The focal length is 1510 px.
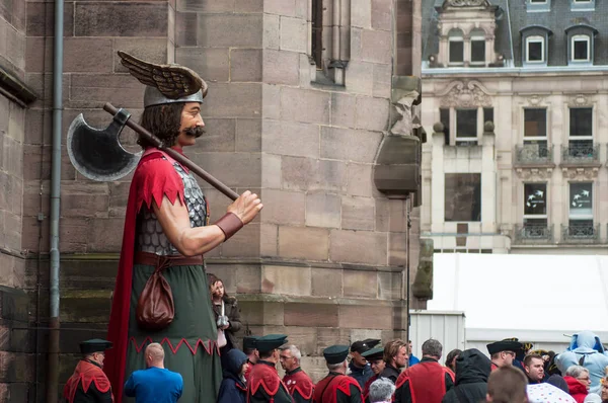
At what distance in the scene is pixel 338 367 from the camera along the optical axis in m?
12.9

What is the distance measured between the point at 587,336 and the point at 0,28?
6627 millimetres

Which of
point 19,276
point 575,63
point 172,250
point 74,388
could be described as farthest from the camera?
point 575,63

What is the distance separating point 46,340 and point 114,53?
277 cm

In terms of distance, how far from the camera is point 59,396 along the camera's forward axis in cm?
1377

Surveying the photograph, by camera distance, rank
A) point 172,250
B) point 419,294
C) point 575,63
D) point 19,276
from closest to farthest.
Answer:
1. point 172,250
2. point 19,276
3. point 419,294
4. point 575,63

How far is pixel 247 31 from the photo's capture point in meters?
14.6

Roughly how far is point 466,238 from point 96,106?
4410 cm

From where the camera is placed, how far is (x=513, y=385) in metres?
5.00

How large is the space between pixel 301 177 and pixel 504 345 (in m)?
3.18

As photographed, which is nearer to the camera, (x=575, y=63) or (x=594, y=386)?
(x=594, y=386)

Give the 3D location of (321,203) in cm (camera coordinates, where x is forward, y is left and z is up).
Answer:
(1476, -17, -1)

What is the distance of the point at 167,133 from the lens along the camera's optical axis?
27.0ft

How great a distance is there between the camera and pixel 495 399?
4.99 meters

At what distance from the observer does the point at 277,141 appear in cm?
1447

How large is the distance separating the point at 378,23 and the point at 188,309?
7958 millimetres

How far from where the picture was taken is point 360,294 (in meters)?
15.0

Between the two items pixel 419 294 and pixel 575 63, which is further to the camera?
pixel 575 63

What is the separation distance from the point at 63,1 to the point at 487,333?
14573 millimetres

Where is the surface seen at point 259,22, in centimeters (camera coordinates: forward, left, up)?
(1458, 43, 173)

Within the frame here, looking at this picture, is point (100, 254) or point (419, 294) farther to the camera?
point (419, 294)

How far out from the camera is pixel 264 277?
14.2 meters

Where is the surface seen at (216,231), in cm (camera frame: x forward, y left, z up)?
(787, 46, -16)
